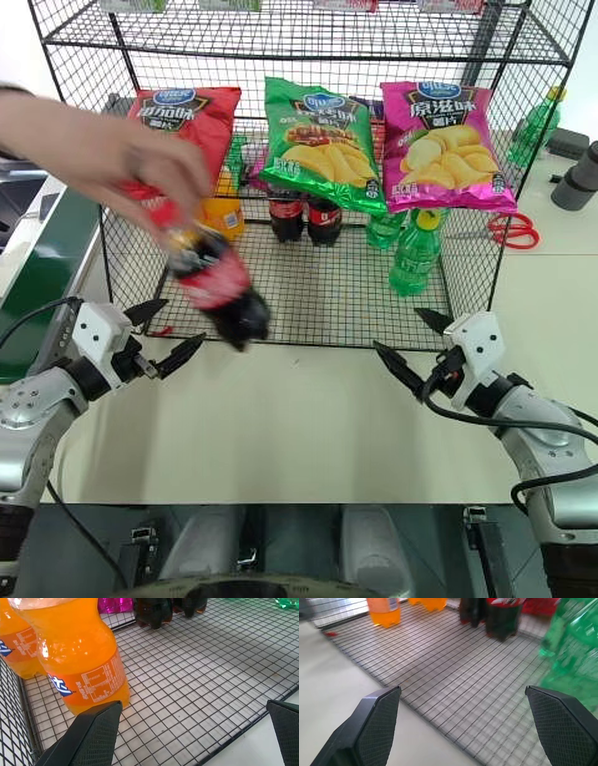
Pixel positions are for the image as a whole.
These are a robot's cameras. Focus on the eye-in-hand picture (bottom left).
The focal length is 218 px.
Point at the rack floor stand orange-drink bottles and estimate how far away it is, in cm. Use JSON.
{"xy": [71, 646], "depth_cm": 16.1}
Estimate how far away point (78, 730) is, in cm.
7.1
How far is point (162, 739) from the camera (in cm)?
20.1
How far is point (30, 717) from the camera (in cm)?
22.9
